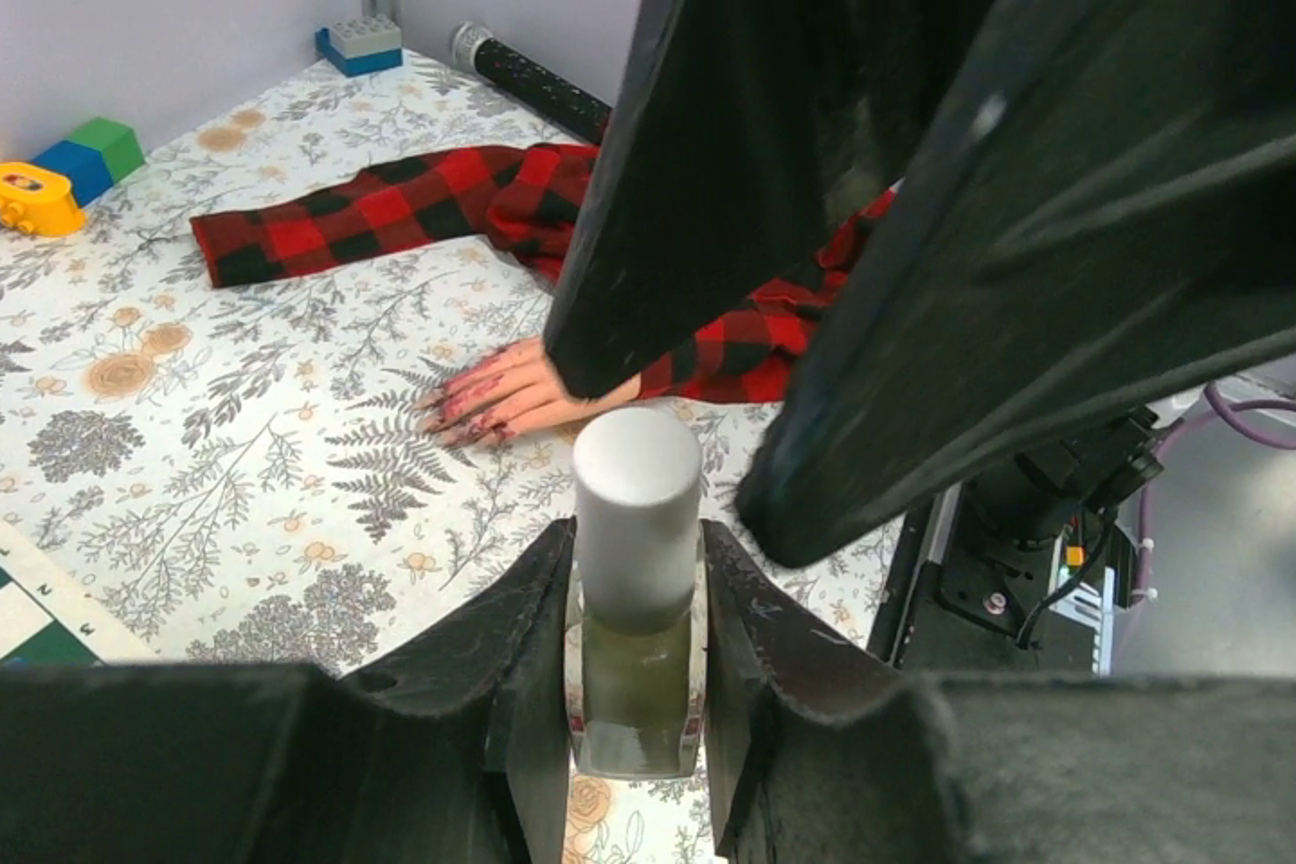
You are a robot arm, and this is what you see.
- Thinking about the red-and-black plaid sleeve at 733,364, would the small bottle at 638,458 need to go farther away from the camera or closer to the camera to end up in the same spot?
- farther
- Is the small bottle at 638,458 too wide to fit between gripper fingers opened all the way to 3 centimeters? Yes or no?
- no
